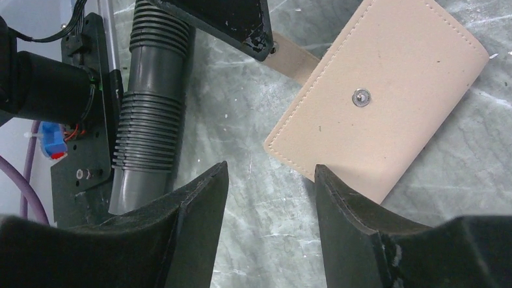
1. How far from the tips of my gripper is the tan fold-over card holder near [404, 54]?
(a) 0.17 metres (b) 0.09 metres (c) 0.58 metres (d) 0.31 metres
(b)
